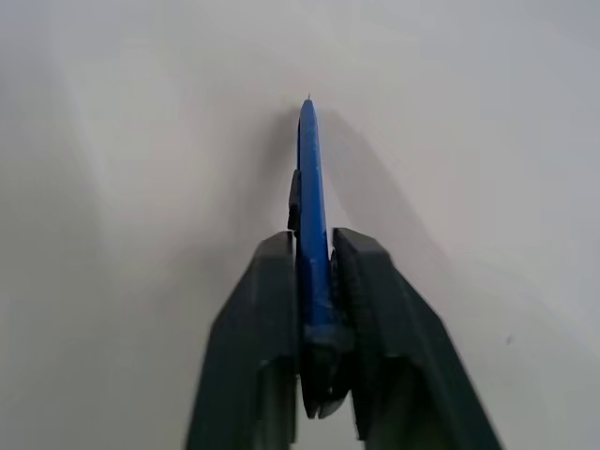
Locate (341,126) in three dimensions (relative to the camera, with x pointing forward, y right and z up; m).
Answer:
(0.154, 0.020, 0.040)

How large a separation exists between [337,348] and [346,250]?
2.2 cm

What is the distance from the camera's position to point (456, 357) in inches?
2.31

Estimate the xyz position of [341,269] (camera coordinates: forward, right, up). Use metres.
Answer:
(0.077, 0.010, -0.010)

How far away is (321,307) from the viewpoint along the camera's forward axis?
0.230 ft

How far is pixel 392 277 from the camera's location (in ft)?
0.23

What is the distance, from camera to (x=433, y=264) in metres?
0.13

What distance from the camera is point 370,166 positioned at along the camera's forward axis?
0.493 feet

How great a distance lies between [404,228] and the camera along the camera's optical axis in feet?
0.46

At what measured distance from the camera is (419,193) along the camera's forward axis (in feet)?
0.48

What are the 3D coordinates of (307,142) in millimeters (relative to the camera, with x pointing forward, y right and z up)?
(114, 4, 25)

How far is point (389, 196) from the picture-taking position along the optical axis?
0.15 meters

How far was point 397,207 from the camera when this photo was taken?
0.14 meters
